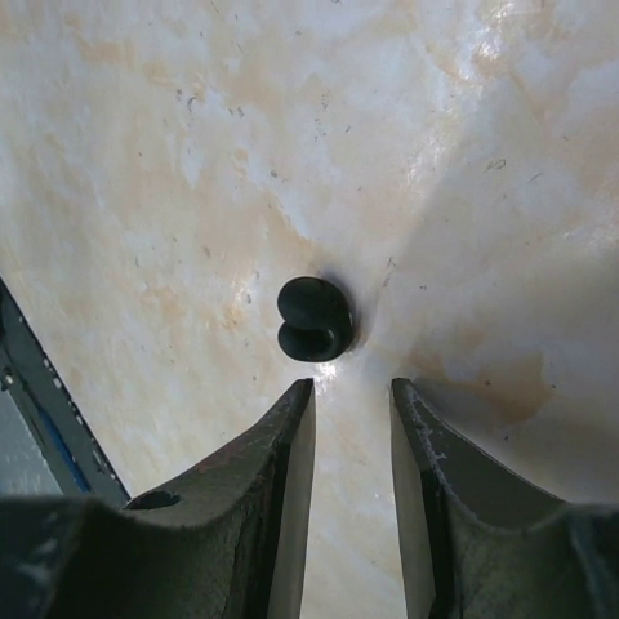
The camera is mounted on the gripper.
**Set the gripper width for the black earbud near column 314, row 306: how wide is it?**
1.9 centimetres

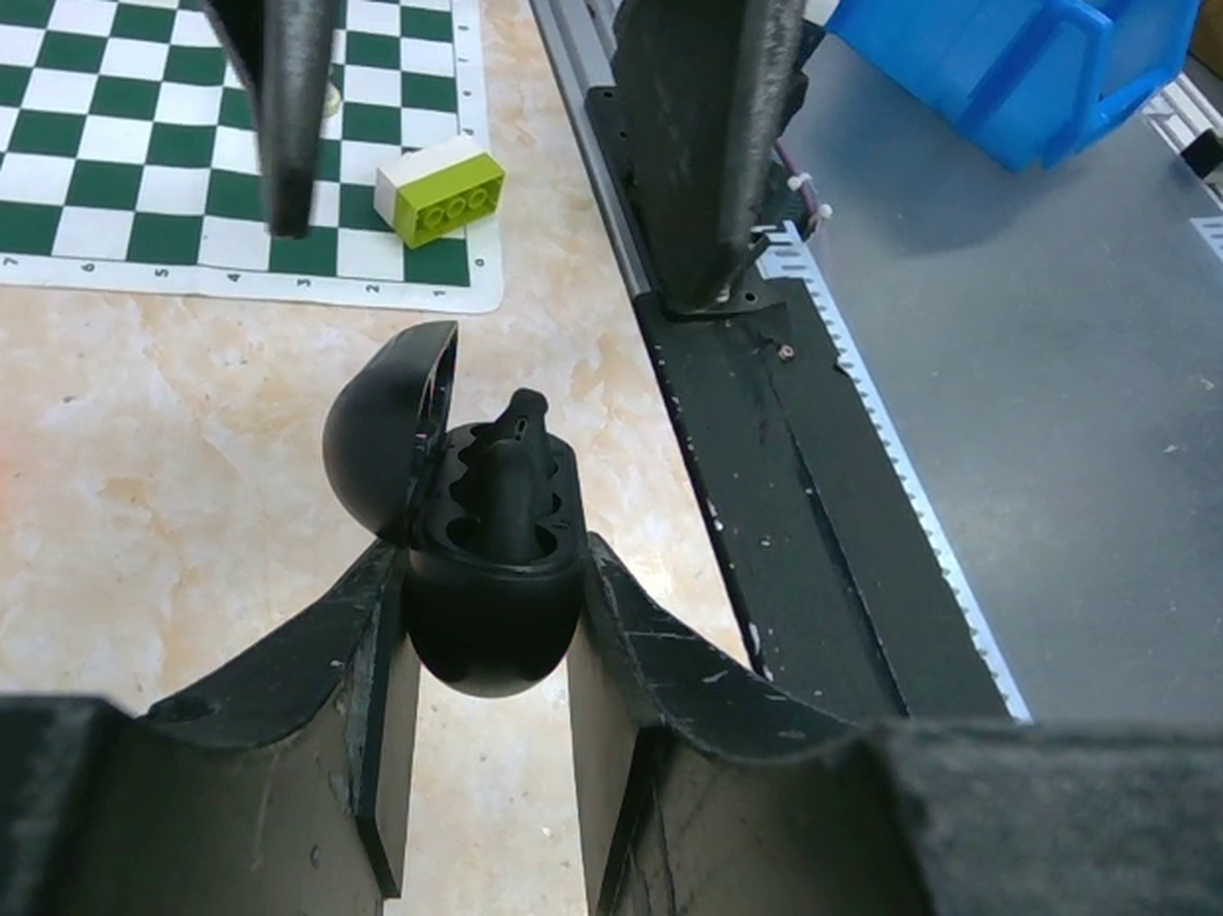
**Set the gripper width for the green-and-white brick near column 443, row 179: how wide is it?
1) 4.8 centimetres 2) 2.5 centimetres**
1) 4.8 centimetres

